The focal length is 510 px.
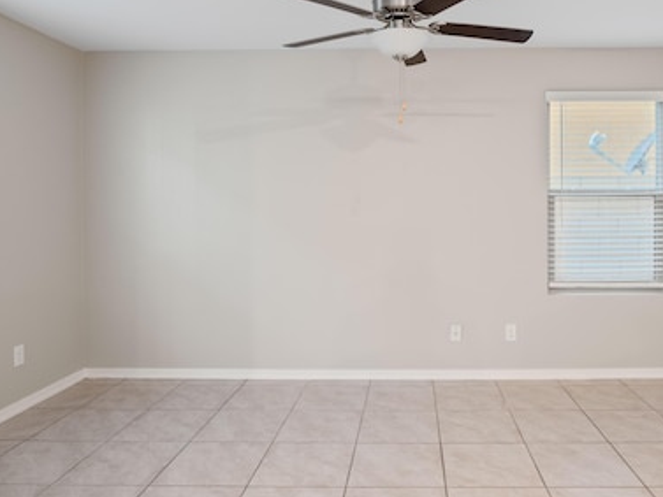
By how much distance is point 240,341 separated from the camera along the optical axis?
14.3ft

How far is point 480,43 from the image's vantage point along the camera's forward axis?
372 cm

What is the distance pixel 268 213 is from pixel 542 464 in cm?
268

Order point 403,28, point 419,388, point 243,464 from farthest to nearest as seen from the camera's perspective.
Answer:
point 419,388
point 243,464
point 403,28

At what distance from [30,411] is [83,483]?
1297mm

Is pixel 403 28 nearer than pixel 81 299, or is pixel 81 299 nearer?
pixel 403 28

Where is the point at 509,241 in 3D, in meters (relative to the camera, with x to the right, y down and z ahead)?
(1.43, -0.06, 3.94)

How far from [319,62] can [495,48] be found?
4.62 ft

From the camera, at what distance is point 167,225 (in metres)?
4.42

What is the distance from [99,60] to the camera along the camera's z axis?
443 cm

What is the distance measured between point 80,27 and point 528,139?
132 inches

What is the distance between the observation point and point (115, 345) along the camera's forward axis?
4.57 metres

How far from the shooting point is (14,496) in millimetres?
2852

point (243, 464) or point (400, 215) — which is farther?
point (400, 215)

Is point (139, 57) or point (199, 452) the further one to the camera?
point (139, 57)

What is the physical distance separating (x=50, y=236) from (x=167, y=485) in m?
2.25

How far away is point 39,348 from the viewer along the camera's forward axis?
13.6 ft

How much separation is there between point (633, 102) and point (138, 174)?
13.3 ft

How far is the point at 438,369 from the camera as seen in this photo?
4093 millimetres

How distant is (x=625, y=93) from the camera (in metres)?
3.68

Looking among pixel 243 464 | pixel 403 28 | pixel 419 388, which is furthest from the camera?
pixel 419 388

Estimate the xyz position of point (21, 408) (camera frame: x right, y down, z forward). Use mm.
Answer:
(-2042, 1063, 3968)

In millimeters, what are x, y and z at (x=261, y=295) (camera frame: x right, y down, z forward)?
(-529, 367, 4306)
